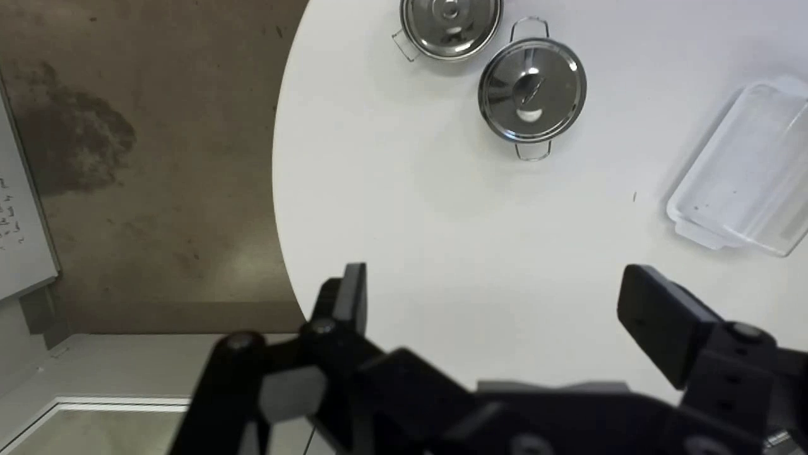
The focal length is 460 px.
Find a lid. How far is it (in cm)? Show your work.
Location: (450, 26)
Edges: (403, 30), (495, 30)
Size in pixels = 495 − 403 = 92 px
True size ≈ 9.2 cm
Distance from the camera = focal length × true size ÷ size in pixels = 460 × 9.2 ÷ 92 = 46.0 cm
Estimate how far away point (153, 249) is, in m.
1.460
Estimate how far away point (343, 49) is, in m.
0.519
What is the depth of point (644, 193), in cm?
51.8
